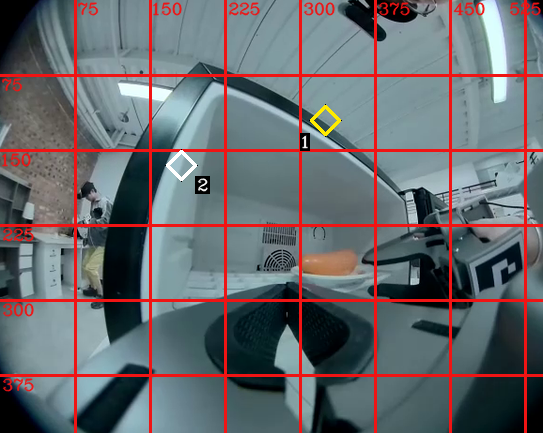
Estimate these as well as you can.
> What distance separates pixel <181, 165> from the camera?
Approx. 6.7 cm.
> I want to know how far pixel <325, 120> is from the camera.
Approx. 169.8 cm.
